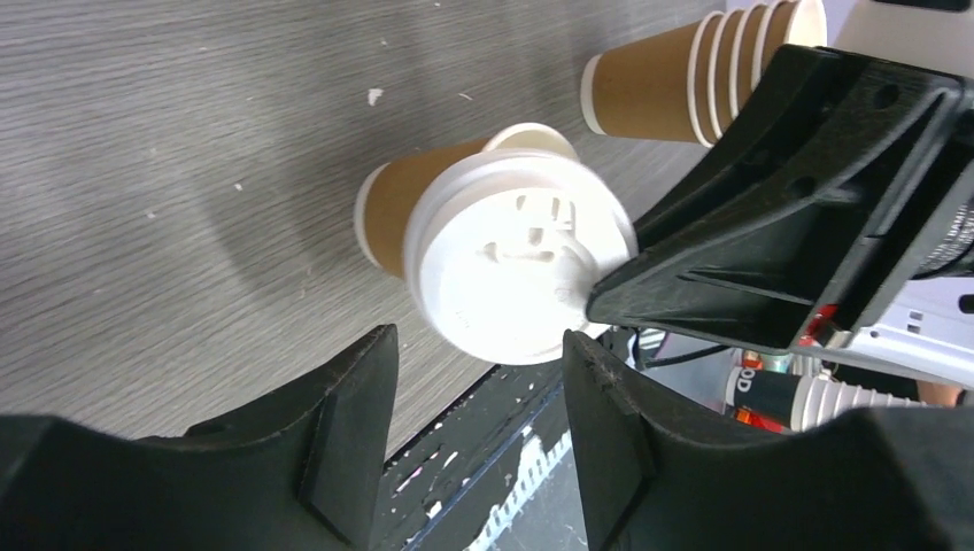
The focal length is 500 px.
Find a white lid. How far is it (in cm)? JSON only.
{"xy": [525, 234], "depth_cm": 16.9}
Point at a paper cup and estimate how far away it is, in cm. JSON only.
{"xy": [396, 183], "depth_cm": 22.1}
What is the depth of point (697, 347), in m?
0.628
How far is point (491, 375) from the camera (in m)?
0.348
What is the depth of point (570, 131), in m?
0.376
